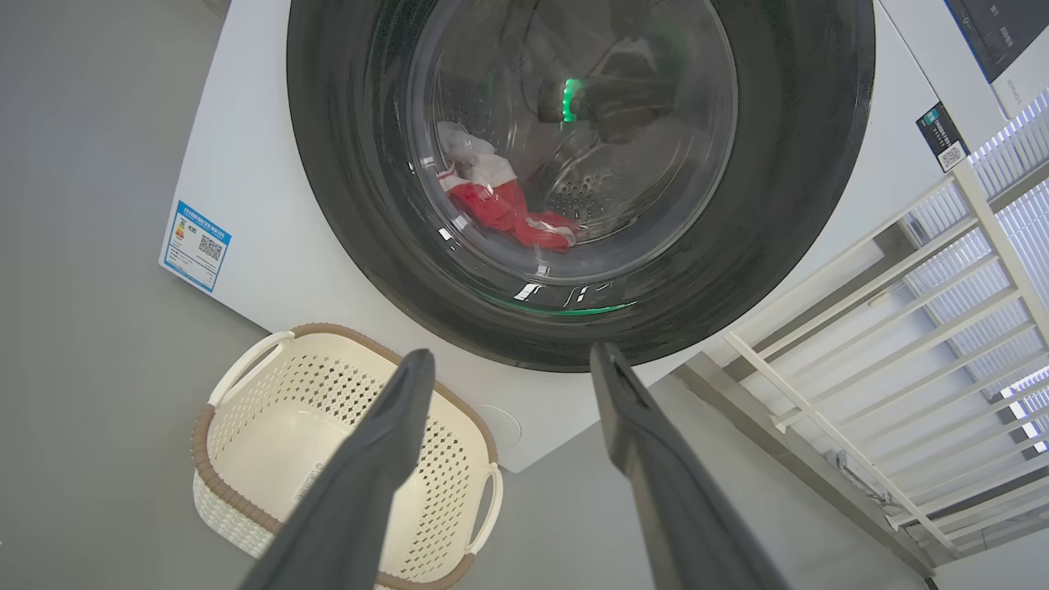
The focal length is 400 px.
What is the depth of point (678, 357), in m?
0.501
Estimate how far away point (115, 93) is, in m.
0.621
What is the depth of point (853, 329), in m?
1.374
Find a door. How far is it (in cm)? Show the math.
Pixel: (351, 206)
Endpoints: (311, 186), (845, 186)
Span in the image = 845 - 311 = 534 px
Real span ≈ 47.0 cm
Distance = focal length * real span / span in the image = 400 * 47.0 / 534 = 35.2 cm
